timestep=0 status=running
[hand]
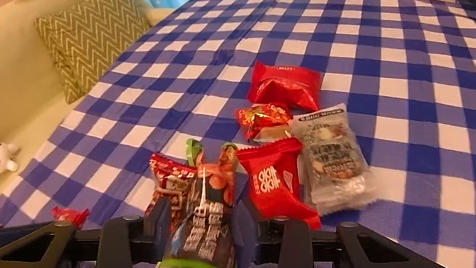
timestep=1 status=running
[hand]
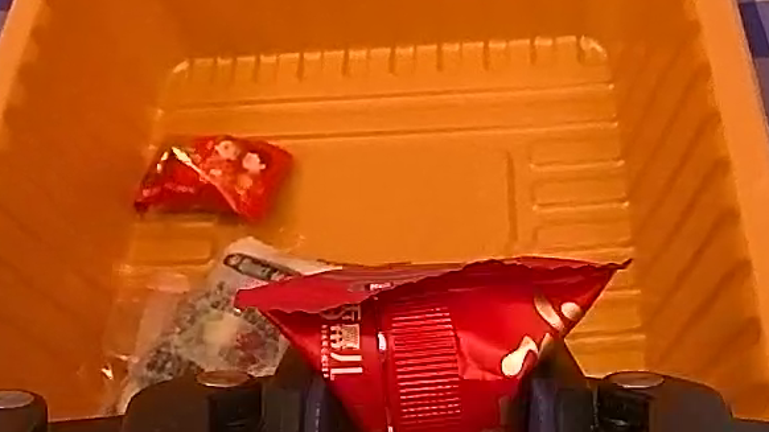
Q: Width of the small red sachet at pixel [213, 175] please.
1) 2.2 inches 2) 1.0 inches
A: 2) 1.0 inches
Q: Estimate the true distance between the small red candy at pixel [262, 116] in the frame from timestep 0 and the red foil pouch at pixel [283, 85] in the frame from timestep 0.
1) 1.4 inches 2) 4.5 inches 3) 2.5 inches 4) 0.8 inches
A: 1) 1.4 inches
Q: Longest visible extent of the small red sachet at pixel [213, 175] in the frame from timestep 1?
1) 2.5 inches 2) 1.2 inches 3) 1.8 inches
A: 3) 1.8 inches
